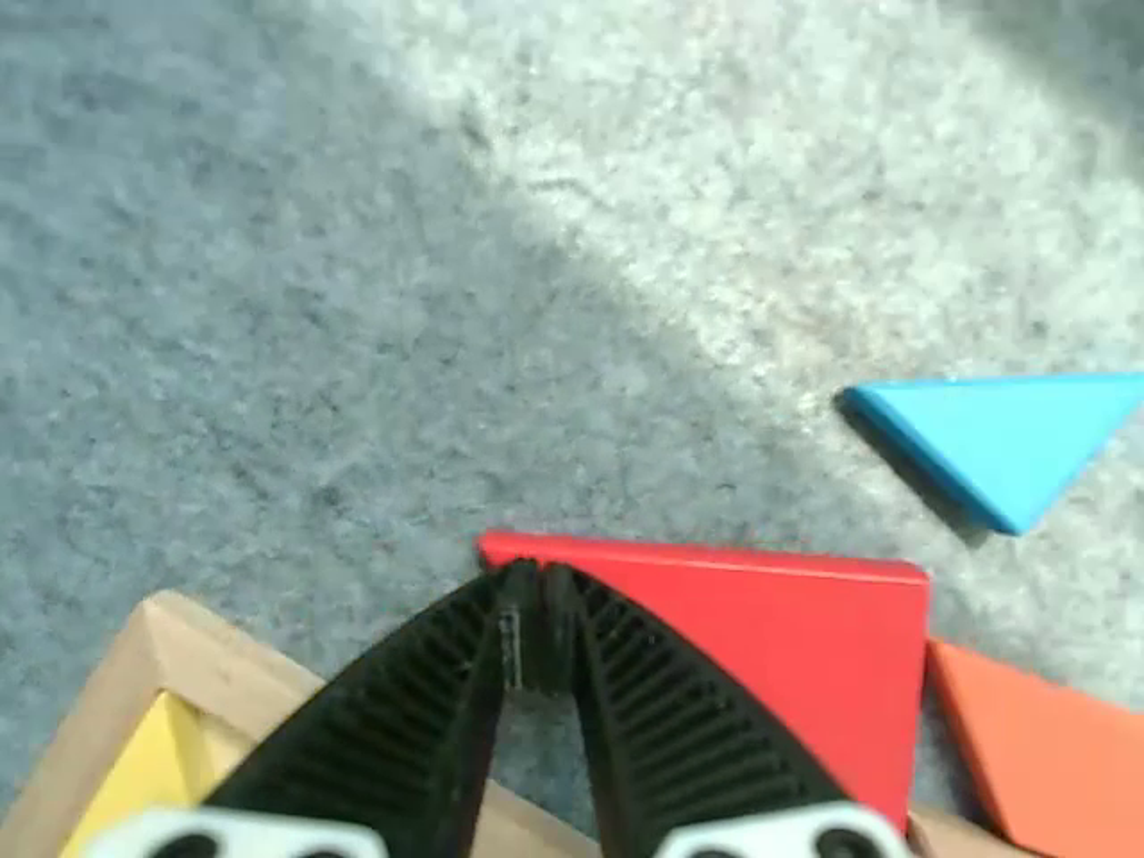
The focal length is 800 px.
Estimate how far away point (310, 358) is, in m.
0.127
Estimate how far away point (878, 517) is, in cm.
13.3
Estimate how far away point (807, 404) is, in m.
0.131
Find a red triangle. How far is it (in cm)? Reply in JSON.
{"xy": [819, 635], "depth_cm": 11.7}
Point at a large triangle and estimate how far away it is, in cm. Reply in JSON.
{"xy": [1055, 755], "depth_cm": 12.7}
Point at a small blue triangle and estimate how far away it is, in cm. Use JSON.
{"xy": [1003, 442], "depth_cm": 12.3}
